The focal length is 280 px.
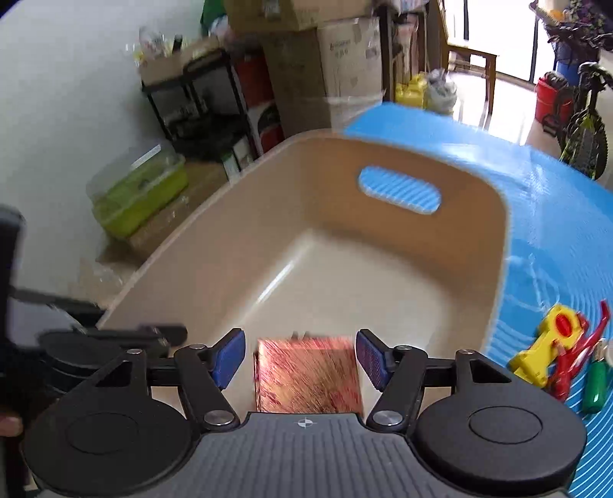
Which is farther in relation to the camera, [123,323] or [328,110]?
[328,110]

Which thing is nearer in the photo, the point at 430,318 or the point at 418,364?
the point at 418,364

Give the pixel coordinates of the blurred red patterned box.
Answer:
[307, 377]

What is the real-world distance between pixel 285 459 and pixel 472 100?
2194 millimetres

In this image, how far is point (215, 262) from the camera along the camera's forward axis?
23.1cm

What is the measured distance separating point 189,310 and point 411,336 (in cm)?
19.1

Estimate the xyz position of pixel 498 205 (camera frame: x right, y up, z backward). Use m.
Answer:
(0.139, 0.046, -0.168)

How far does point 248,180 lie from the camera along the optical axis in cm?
22.5

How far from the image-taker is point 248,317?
27.3cm

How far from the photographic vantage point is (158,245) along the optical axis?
2.547ft

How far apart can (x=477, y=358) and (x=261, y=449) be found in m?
0.072

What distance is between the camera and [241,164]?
1013 millimetres

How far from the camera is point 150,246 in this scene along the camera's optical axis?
2.475 feet

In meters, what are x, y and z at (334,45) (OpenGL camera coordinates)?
(0.091, 0.677, -0.662)

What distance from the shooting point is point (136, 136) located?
2.926 ft

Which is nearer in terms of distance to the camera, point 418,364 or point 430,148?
point 418,364

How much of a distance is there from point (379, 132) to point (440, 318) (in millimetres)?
356

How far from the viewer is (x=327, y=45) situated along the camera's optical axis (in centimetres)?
64.6
